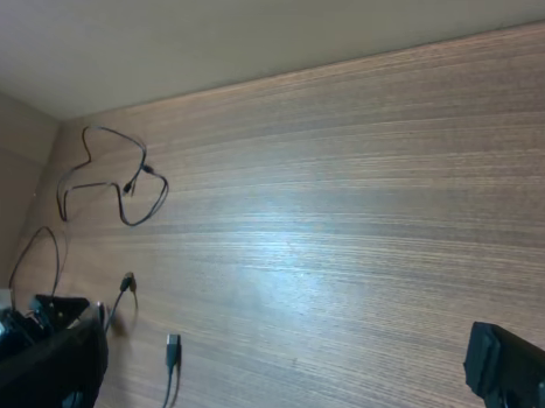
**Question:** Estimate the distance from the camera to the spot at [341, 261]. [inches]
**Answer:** 16.2 in

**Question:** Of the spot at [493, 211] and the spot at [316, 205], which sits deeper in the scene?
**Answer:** the spot at [316, 205]

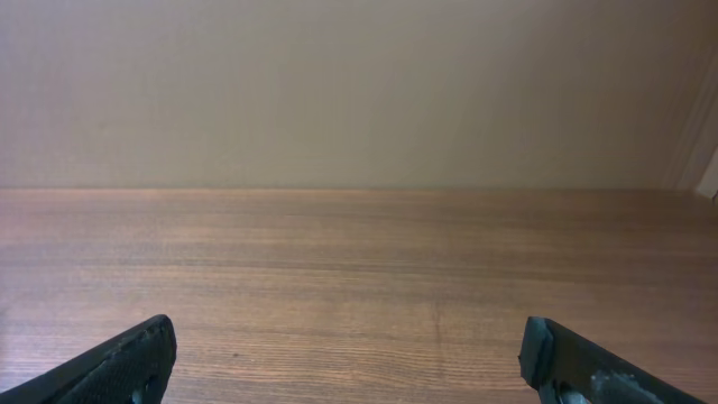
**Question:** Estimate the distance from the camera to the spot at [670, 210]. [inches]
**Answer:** 21.4 in

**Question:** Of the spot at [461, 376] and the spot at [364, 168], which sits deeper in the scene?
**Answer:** the spot at [364, 168]

